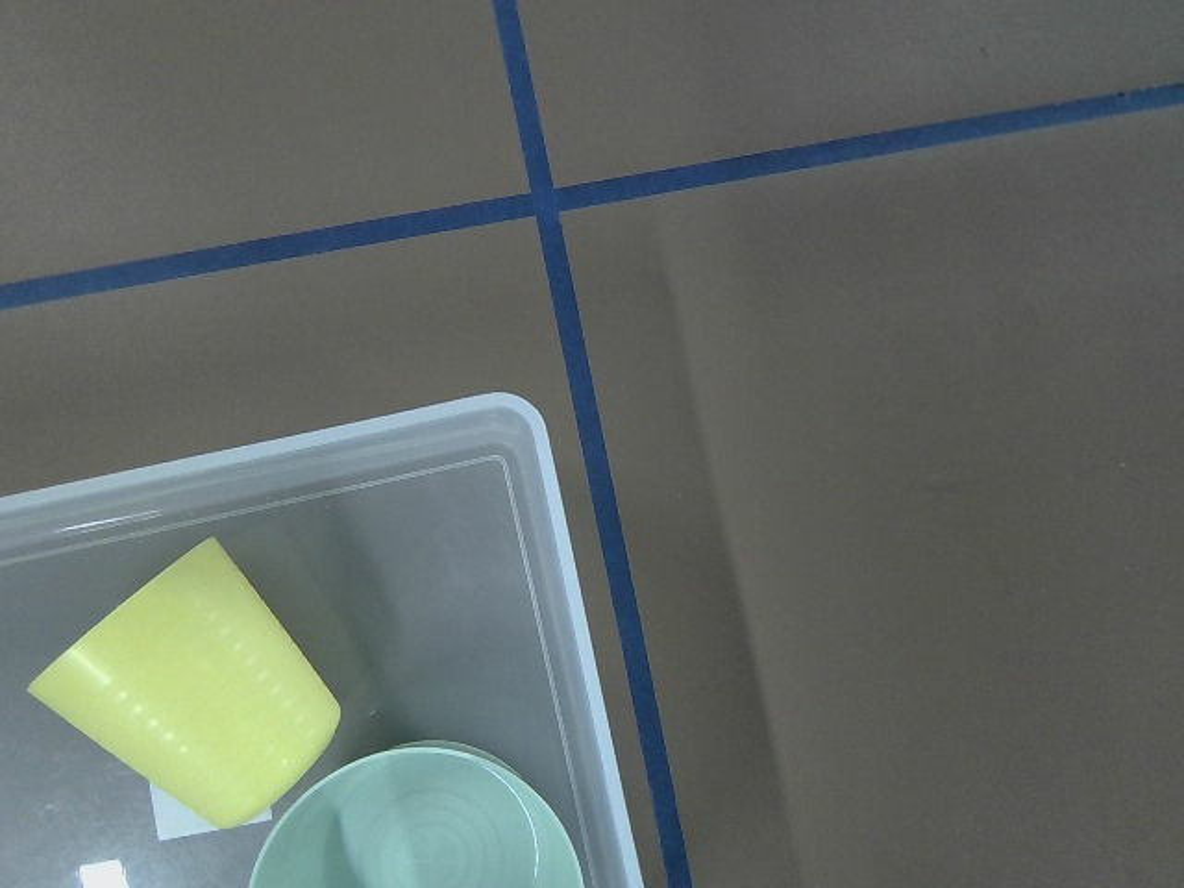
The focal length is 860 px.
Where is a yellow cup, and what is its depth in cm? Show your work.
Position in the image: (191, 683)
Edges: (116, 608), (275, 798)
Apparent size = √((275 - 116)² + (798 - 608)²) = 248 px
Actual size ≈ 8.7 cm
Depth = focal length · actual size / apparent size = 860 · 8.7 / 248 = 30.2 cm
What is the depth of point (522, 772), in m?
0.355
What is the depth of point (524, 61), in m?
0.364
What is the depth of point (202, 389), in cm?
34.9
